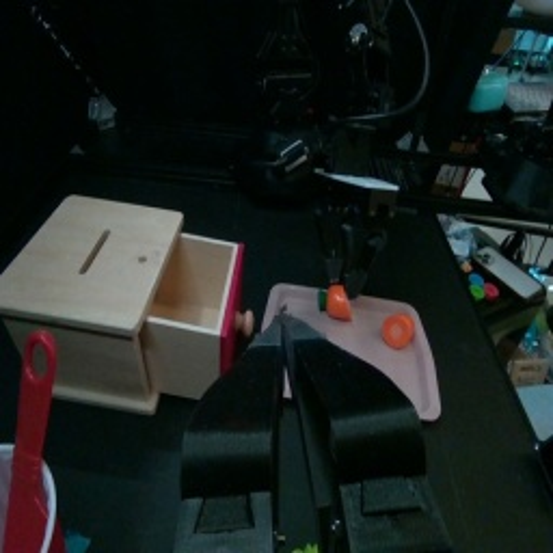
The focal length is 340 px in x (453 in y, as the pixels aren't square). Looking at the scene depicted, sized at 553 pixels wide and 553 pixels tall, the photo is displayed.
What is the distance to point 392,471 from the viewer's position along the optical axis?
71mm

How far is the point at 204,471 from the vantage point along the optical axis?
70 millimetres

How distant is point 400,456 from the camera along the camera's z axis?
0.07 meters

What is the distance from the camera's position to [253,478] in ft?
0.23

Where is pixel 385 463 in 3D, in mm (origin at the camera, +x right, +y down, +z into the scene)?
(23, 29, 71)

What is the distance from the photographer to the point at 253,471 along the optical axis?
70 mm

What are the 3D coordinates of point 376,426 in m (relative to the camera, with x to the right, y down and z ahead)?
(0.021, 0.024, 0.072)

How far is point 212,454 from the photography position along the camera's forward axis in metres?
0.07

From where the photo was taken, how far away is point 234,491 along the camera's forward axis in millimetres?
70

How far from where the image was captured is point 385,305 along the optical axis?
48.2 centimetres

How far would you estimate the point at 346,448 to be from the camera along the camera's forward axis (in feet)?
0.23
